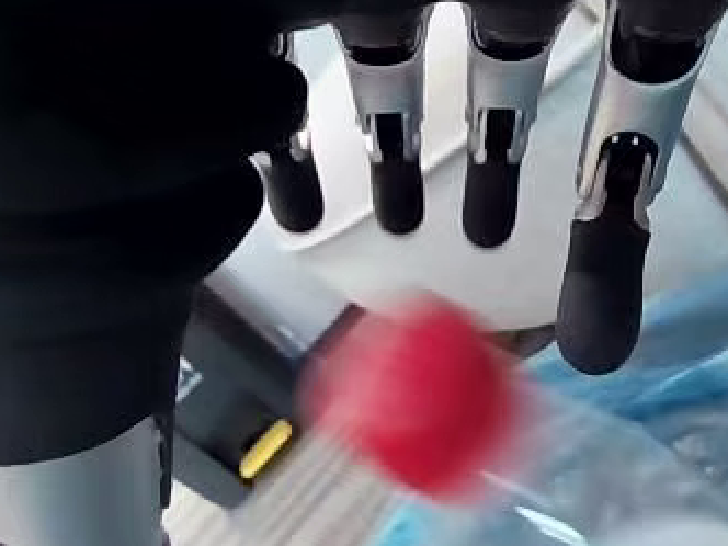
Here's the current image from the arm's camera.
Q: Along the camera's optical axis, how much farther is the cap at pixel <408, 391> than the surface at <137, 167>?
A: Roughly 2.3 inches.
Q: Find how much deeper the surface at <626, 235> is than the surface at <55, 404> in this image.
A: Looks like 2.4 inches.
Q: Work out how far the surface at <128, 327> is from the camera's viewpoint.
A: Roughly 2.7 inches.
Q: Along the viewing direction, how far away is the surface at <106, 340>?
A: That's 2.7 inches.
Q: Please determine how far apart the surface at <106, 340> and the cap at pixel <408, 391> are.
A: Estimated: 2.4 inches.
Q: Determine whether the surface at <422, 3> is positioned at a distance of less than 6 inches from the camera.
A: yes
